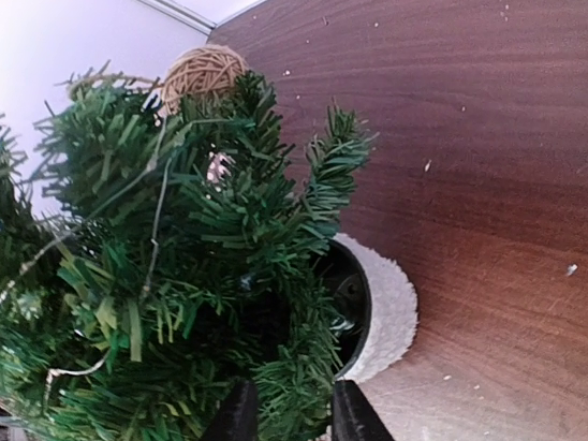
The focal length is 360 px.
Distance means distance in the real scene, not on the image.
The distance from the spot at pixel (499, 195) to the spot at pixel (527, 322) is 3.3 in.
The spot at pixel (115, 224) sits 3.8 in from the camera.
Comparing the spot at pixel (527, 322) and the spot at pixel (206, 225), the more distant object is the spot at pixel (527, 322).
